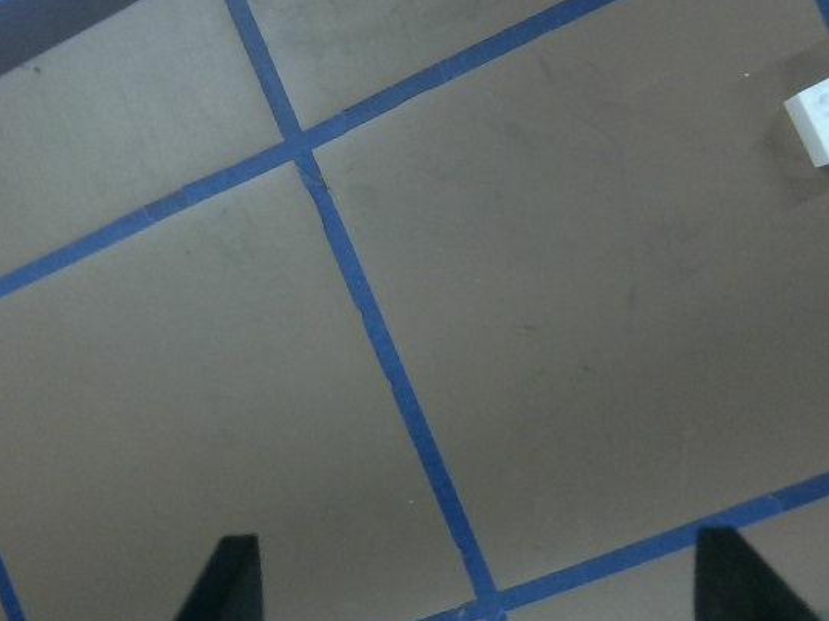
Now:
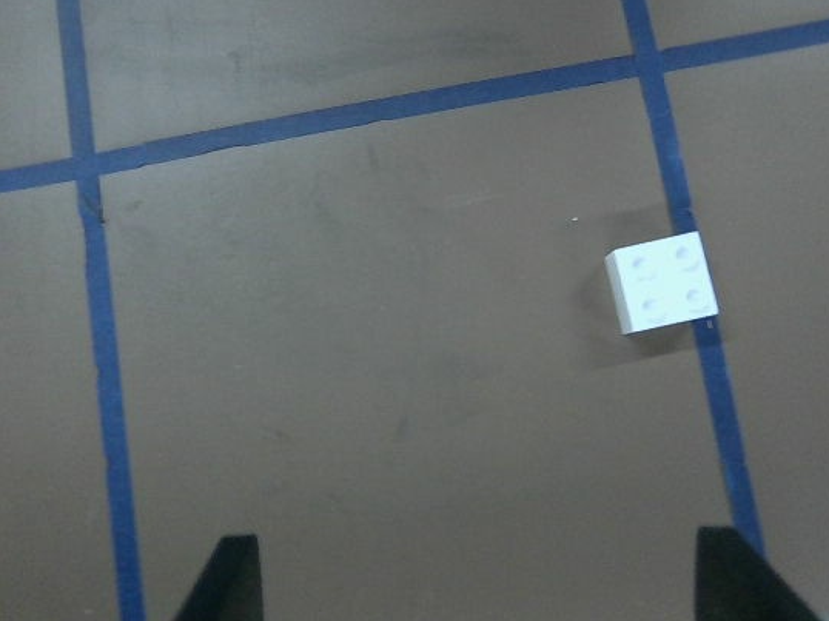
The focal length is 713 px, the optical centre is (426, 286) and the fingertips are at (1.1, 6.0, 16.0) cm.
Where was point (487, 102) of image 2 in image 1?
out of view
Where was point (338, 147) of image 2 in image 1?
[512, 68]
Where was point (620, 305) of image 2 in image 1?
[810, 142]
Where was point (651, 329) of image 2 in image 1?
out of view
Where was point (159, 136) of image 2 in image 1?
[353, 101]
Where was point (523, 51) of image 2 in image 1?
out of view
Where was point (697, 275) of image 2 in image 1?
out of view
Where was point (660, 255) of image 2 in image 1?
out of view
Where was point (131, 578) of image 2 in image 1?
[437, 469]
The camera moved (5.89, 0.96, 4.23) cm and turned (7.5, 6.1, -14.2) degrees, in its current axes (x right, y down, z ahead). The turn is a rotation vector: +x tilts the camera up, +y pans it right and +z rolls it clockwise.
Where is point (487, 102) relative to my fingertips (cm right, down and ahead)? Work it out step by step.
In image 1: out of view, so can't triangulate
Depth: about 29.8 cm
Right of the camera = (x - centre x) * depth / focal length = (487 - 426) * 29.8 / 713 = 2.5 cm
Down from the camera = (y - centre y) * depth / focal length = (102 - 286) * 29.8 / 713 = -7.7 cm
From the fingertips = (right, down, depth) - fingertips = (2.5, -7.7, 29.8) - (1.1, 6.0, 16.0) = (1.4, -13.7, 13.8) cm
Between the fingers? no
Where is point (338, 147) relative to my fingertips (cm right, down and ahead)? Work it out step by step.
In image 1: (512, 68)
Lens distortion: small
Without the rotation = (512, 68) rotated by (-7.5, -6.1, 14.2) degrees = (472, 185)
Disparity in x = 472 - 338 = 134 px
Pixels from centre = 472 - 426 = 46 px
Depth = (focal length * move right - pixels from centre * move ahead) / disparity = (713 * 5.89 - 46 * 4.23) / 134 = (4199.57 - 194.58) / 134 = 4004.99 / 134 = 29.9 cm
Right of the camera = (x - centre x) * depth / focal length = (338 - 426) * 29.9 / 713 = -3.7 cm
Down from the camera = (y - centre y) * depth / focal length = (147 - 286) * 29.9 / 713 = -5.8 cm
From the fingertips = (right, down, depth) - fingertips = (-3.7, -5.8, 29.9) - (1.1, 6.0, 16.0) = (-4.8, -11.8, 13.9) cm
Between the fingers? no
